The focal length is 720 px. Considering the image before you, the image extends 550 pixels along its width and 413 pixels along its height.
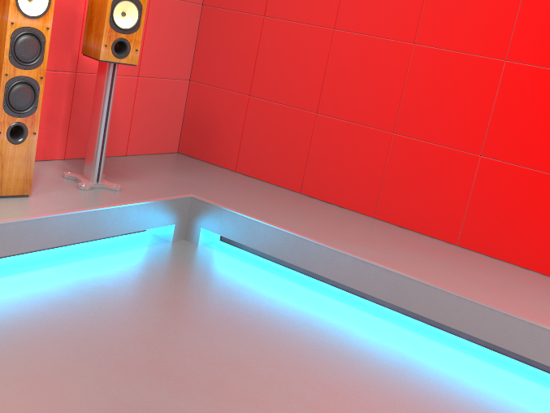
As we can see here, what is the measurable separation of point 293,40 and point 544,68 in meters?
1.46

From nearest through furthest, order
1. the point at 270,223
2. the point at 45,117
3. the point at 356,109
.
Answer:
the point at 270,223, the point at 45,117, the point at 356,109

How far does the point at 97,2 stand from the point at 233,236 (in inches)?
52.6

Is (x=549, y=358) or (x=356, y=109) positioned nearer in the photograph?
(x=549, y=358)

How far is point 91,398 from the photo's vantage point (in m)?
2.21

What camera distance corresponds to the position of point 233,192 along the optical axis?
4105 mm

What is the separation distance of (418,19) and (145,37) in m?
1.62

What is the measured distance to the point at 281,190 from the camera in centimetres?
439

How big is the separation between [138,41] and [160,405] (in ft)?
6.21

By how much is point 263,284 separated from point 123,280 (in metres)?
0.69

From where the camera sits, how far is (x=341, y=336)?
307 centimetres

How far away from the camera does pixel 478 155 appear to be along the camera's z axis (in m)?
3.81

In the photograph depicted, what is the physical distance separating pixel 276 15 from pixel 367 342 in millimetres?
2206

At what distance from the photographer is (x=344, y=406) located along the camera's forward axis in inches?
98.2

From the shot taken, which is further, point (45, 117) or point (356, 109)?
point (356, 109)

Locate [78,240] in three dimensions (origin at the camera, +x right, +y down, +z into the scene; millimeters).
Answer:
(-888, 152, 3229)

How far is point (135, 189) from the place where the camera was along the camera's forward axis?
373 cm

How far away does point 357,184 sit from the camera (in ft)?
13.8

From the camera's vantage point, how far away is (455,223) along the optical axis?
3.91 metres

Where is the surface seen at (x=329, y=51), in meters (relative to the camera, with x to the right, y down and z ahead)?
(0.32, -0.91, 4.20)

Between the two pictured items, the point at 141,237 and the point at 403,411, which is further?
the point at 141,237

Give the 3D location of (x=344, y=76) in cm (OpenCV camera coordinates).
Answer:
(40, -76, 417)

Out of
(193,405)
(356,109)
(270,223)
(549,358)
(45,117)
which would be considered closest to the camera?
(193,405)
